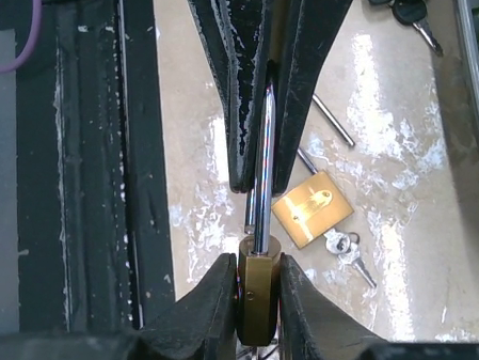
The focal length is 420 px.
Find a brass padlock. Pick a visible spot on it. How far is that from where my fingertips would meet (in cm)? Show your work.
Where the fingertips would meet: pixel (258, 263), depth ≈ 14.9 cm
Brass padlock: pixel (314, 206), depth ≈ 35.0 cm
Ahead = object depth - fingertip depth = 35.0 - 14.9 = 20.1 cm
Right of the fingertips ≈ 4.4 cm
Down from the fingertips ≈ -2.3 cm
Total distance = √(ahead² + right² + down²) = √(20.1² + 4.4² + (-2.3)²) = 20.7 cm
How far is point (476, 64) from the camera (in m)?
0.30
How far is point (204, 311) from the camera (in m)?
0.09
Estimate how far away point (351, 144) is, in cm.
36.4
